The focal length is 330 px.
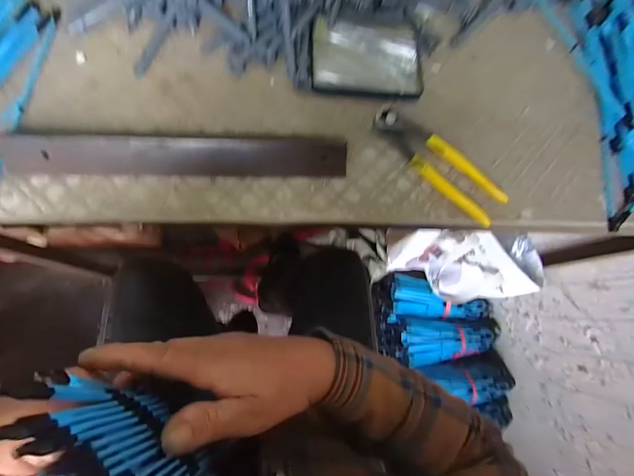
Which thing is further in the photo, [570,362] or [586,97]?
[570,362]

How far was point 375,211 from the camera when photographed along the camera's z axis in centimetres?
34.5

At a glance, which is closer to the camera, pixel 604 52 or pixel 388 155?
pixel 388 155

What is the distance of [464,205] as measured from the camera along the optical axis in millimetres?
350

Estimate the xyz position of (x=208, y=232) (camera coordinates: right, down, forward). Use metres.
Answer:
(-0.343, -0.016, 1.042)

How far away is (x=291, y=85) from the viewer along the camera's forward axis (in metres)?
0.365

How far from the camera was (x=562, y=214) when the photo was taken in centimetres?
36.1

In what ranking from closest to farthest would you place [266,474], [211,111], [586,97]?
[266,474] < [211,111] < [586,97]

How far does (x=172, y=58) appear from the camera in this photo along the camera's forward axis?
35.7 cm

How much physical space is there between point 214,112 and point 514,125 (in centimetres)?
34.8

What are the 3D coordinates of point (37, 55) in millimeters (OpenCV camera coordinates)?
(-282, -184, 332)

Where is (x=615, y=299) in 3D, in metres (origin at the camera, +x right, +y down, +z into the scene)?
(0.559, 0.115, 0.618)

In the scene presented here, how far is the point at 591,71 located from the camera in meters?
0.411

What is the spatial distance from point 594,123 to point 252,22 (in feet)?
1.386

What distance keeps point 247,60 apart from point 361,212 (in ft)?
0.673

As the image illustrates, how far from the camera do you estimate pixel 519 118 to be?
1.301 ft

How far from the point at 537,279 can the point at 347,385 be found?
60.7 centimetres

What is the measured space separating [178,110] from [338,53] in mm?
191

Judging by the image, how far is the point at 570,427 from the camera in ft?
2.313

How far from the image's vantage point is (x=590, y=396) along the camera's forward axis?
667 mm

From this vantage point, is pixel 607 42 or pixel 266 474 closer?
pixel 266 474

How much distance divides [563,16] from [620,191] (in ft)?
0.781

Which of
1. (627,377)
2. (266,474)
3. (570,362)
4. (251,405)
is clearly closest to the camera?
(251,405)
